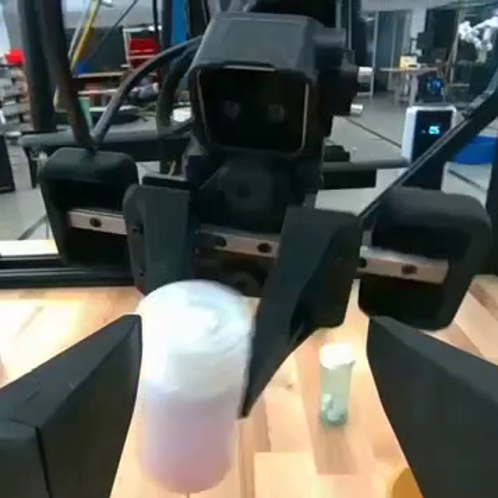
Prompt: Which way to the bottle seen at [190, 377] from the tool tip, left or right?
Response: Left.

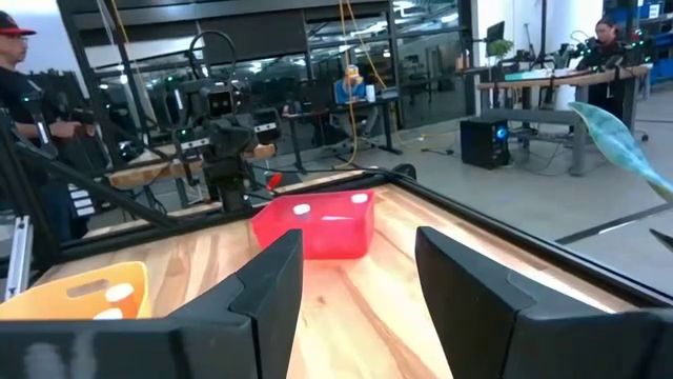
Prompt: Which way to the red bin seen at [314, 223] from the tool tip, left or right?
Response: Left.

